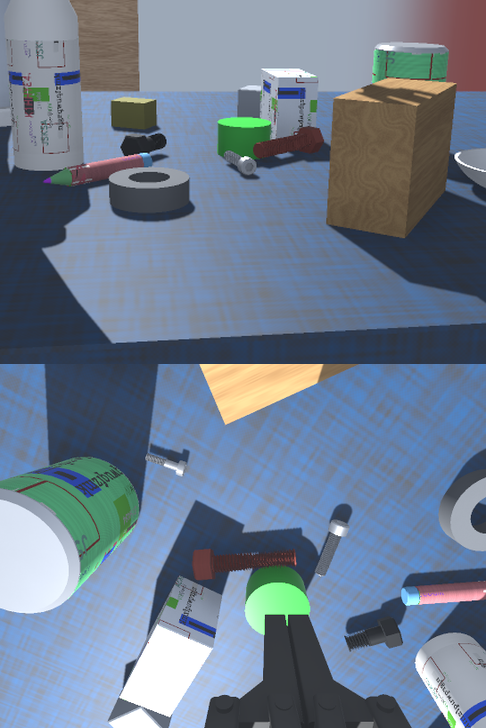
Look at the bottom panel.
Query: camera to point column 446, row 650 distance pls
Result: The depth is 305mm.
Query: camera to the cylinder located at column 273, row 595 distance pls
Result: The depth is 275mm.
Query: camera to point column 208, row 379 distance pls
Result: The depth is 162mm.
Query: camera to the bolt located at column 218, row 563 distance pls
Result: The depth is 281mm.
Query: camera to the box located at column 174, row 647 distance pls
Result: The depth is 247mm.
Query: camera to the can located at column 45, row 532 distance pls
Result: The depth is 175mm.
